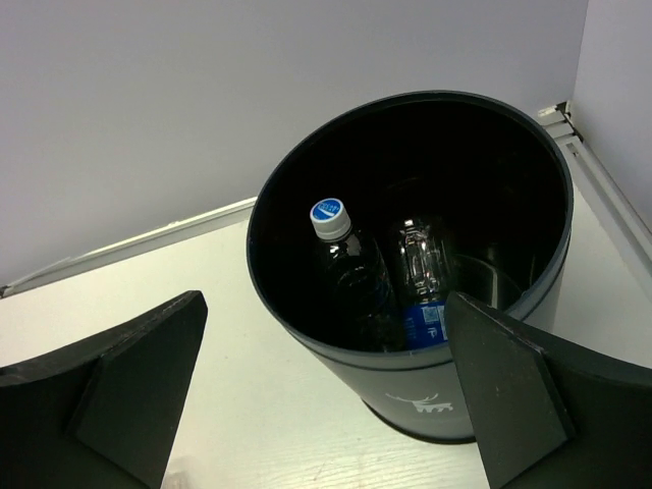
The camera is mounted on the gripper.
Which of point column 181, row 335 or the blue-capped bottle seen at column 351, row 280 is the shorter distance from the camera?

Point column 181, row 335

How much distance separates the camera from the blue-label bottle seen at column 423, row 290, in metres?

0.408 m

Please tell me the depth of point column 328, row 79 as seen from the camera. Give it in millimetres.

544 mm

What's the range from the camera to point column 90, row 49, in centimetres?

48.7 cm

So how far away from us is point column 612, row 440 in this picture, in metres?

0.062 m

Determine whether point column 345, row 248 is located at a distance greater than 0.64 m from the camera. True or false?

False

